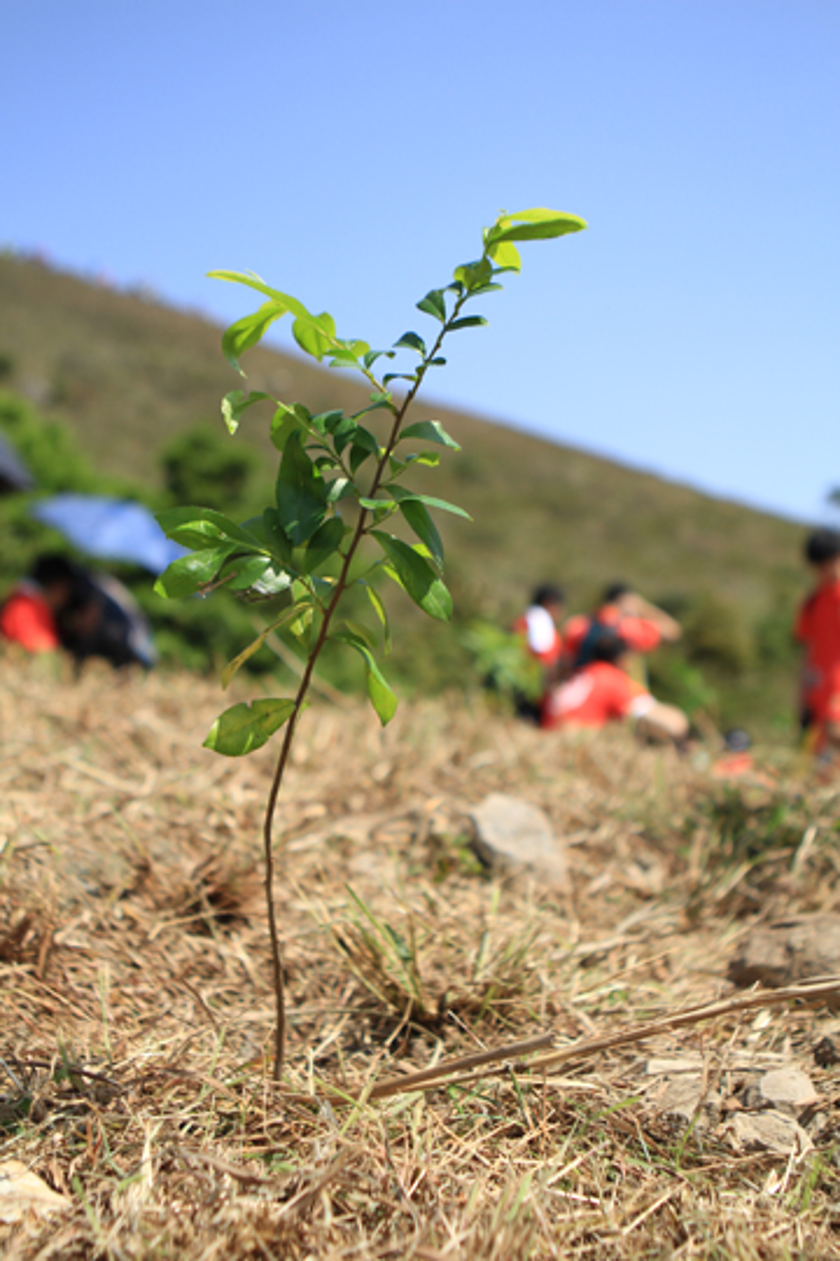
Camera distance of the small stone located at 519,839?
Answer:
approximately 976 mm
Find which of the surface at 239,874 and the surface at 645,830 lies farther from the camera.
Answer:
the surface at 645,830
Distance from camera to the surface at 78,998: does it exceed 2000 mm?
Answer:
no
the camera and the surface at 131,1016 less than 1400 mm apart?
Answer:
yes
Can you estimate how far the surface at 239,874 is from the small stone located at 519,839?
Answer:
approximately 266 mm
